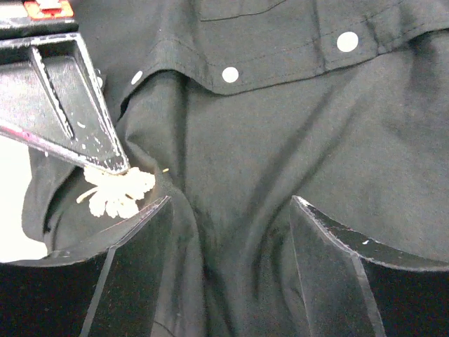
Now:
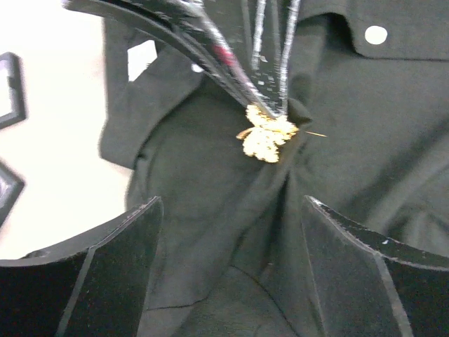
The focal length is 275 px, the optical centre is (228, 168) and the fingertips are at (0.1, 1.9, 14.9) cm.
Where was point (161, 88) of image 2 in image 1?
[55, 166]
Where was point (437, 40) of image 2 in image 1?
[279, 66]
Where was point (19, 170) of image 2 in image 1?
out of view
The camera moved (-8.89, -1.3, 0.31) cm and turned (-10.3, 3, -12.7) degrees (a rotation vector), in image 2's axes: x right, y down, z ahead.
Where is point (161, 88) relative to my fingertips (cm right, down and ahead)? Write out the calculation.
Match in image 1: (55, 166)
Lens distortion: small
With the camera's turn undone = (55, 166) rotated by (10.3, -3, 12.7) degrees = (39, 73)
Shift in x = 39 - 161 = -122 px
Pixels from centre = 39 - 228 = -189 px
Depth = (focal length × move right - pixels from centre × move ahead) / shift = (275 × (-8.89) - (-189) × 0.31) / (-122) = (-2444.75 - (-58.59)) / (-122) = -2386.16 / (-122) = 19.6 cm
Right of the camera = (x - centre x) × depth / focal length = (161 - 228) × 19.6 / 275 = -4.8 cm
Down from the camera = (y - centre y) × depth / focal length = (88 - 168) × 19.6 / 275 = -5.7 cm
Offset = (right, down, depth) - fingertips = (-4.8, -5.7, 19.6) - (0.1, 1.9, 14.9) = (-4.9, -7.6, 4.7) cm
Between the fingers? no
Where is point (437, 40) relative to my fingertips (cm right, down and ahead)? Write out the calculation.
Match in image 1: (279, 66)
Lens distortion: small
With the camera's turn undone = (279, 66) rotated by (10.3, -3, 12.7) degrees = (296, 21)
Shift in x = 296 - 437 = -141 px
Pixels from centre = 296 - 228 = 68 px
Depth = (focal length × move right - pixels from centre × move ahead) / shift = (275 × (-8.89) - 68 × 0.31) / (-141) = (-2444.75 - 21.08) / (-141) = -2465.83 / (-141) = 17.5 cm
Right of the camera ≈ 13.5 cm
Down from the camera ≈ -8.2 cm
Offset = (right, down, depth) - fingertips = (13.5, -8.2, 17.5) - (0.1, 1.9, 14.9) = (13.4, -10.1, 2.6) cm
Between the fingers? no
